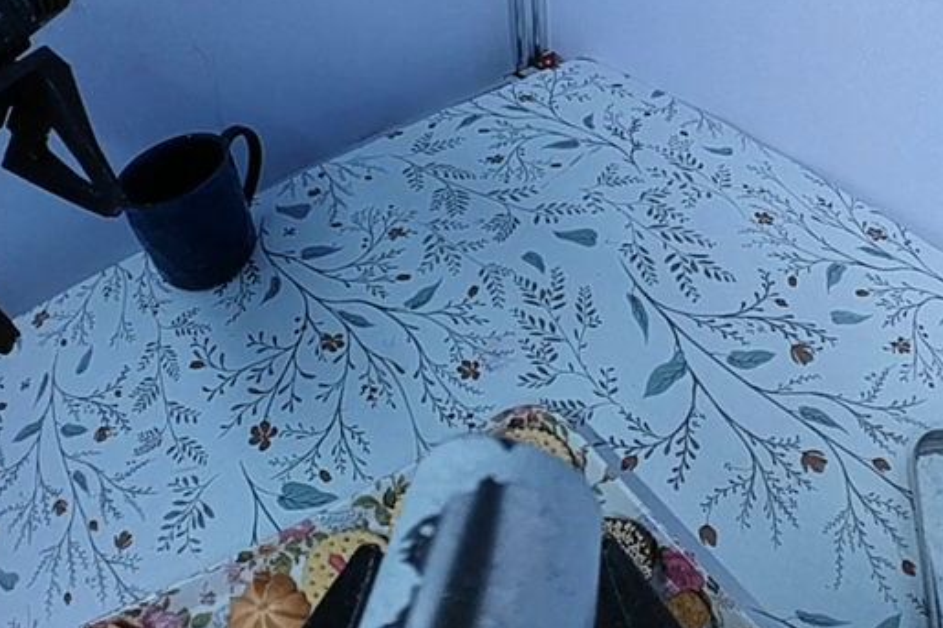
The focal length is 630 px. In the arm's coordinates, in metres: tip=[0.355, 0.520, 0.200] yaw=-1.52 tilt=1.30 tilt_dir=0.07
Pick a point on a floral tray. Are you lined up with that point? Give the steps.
Floral tray: at (196, 608)
Going straight down, the gripper lands at: (486, 568)
Gap right in the image ≈ -0.160 m
Gap up in the image ≈ 0.041 m (measured parallel to the ground, though from here the point appears below the landing spot)
Image right, in the arm's axes = (cos(yaw), sin(yaw)) = (cos(-1.52), sin(-1.52)) = (0.051, -0.999)
Image up, in the arm's axes = (-sin(yaw), cos(yaw)) = (0.999, 0.051)
Move = gap right · image right + gap up · image up = -0.160 · (0.051, -0.999) + 0.041 · (0.999, 0.051) = (0.033, 0.162) m
Target = tip + move = (0.355, 0.520) + (0.033, 0.162) = (0.388, 0.682) m
Length of the move = √(0.033² + 0.162²) = 0.165 m
Lined up (within 0.02 m)? 0.165 ≥ 0.02, so no
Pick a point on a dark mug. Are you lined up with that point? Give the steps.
Dark mug: at (189, 215)
Going straight down, the gripper lands at: (486, 568)
Gap right in the image ≈ -0.200 m
Gap up in the image ≈ 0.270 m
Image right, in the arm's axes = (cos(yaw), sin(yaw)) = (cos(-1.52), sin(-1.52)) = (0.051, -0.999)
Image up, in the arm's axes = (-sin(yaw), cos(yaw)) = (0.999, 0.051)
Move = gap right · image right + gap up · image up = -0.200 · (0.051, -0.999) + 0.270 · (0.999, 0.051) = (0.260, 0.214) m
Target = tip + move = (0.355, 0.520) + (0.260, 0.214) = (0.615, 0.734) m
Length of the move = √(0.260² + 0.214²) = 0.337 m
Lined up (within 0.02 m)? 0.337 ≥ 0.02, so no
